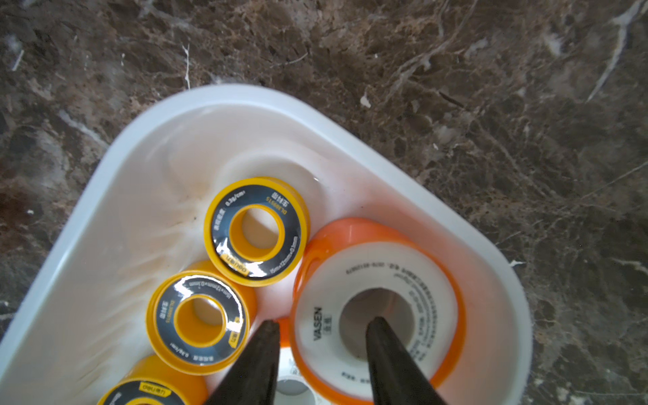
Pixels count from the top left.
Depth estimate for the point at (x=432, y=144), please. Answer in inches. 5.5 in.
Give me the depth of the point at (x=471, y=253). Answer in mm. The camera is 79 mm from the point at (x=471, y=253).
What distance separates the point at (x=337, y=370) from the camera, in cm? Maybe 9.7 cm.
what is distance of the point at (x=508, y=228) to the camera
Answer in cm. 14.6 cm, roughly.
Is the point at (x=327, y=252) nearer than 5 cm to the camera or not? No
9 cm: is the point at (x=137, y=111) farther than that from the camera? Yes
